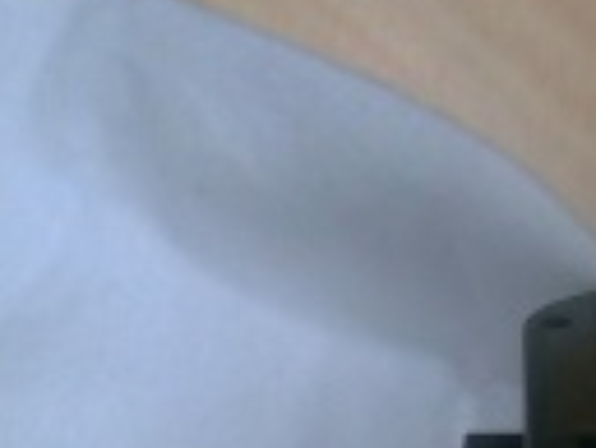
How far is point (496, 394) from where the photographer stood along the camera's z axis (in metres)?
0.164

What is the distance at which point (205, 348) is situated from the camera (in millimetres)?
175

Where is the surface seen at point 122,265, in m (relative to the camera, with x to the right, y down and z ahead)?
(-0.029, 0.008, 0.180)

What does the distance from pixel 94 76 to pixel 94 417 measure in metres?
0.060

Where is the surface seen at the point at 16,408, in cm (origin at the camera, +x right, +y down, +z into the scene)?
(-4.5, 3.1, 17.5)

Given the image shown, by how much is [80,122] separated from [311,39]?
0.044 meters

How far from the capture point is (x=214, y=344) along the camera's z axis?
175 millimetres

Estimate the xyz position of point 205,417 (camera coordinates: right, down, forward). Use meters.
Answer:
(-0.015, 0.032, 0.171)

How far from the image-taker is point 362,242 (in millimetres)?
172

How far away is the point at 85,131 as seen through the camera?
0.188 metres

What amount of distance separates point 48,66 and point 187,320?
2.06 inches

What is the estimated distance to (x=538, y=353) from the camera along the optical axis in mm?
95

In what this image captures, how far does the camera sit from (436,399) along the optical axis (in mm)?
166

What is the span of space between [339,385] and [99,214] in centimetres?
5.1

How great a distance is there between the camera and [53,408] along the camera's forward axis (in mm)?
174

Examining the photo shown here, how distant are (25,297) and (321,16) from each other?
2.92 inches

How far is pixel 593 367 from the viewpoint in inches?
3.52
